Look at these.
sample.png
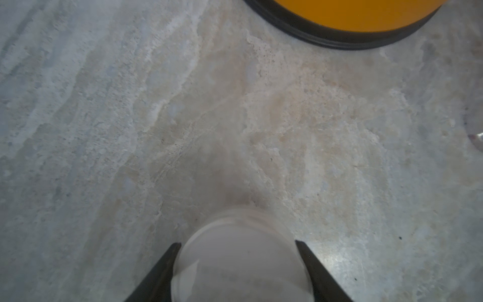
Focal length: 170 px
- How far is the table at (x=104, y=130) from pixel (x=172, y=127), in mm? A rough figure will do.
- 48 millimetres
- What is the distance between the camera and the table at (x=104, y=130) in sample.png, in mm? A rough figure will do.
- 122 millimetres
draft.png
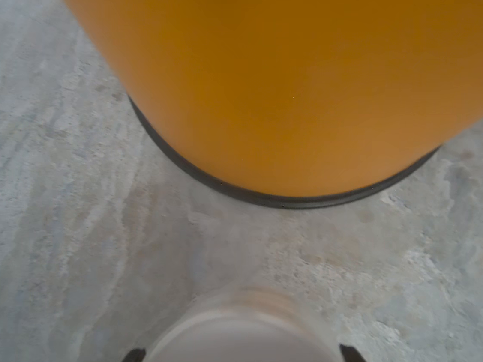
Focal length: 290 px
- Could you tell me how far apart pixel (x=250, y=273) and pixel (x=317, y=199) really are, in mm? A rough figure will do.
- 54 millimetres
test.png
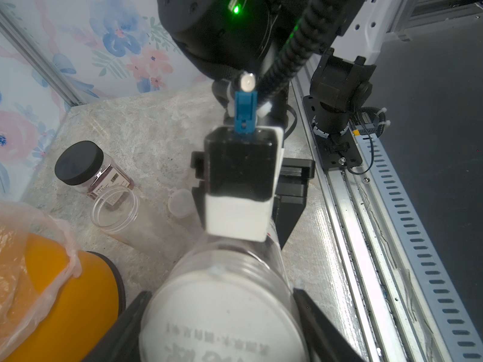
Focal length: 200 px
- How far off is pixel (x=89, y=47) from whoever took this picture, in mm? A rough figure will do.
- 549 millimetres
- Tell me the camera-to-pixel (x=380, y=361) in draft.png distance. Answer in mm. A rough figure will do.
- 146 millimetres
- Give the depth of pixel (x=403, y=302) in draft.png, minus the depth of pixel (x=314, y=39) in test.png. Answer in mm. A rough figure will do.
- 79 millimetres
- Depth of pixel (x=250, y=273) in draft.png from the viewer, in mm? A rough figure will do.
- 160 millimetres
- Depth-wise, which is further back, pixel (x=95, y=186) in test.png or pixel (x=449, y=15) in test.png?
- Pixel (x=449, y=15) in test.png
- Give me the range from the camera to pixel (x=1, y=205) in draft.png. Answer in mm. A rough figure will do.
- 179 millimetres
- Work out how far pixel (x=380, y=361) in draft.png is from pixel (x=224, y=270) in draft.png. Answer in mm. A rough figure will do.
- 94 millimetres
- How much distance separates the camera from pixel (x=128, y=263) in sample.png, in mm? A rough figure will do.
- 116 millimetres
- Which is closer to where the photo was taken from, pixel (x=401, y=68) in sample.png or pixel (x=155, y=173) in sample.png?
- Pixel (x=155, y=173) in sample.png
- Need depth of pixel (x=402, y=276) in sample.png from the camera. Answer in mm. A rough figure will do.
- 129 millimetres
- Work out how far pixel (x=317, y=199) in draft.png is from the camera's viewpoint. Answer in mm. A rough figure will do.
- 160 millimetres
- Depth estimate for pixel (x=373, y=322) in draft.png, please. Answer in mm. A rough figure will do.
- 151 millimetres
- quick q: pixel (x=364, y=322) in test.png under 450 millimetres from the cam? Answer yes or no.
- Yes
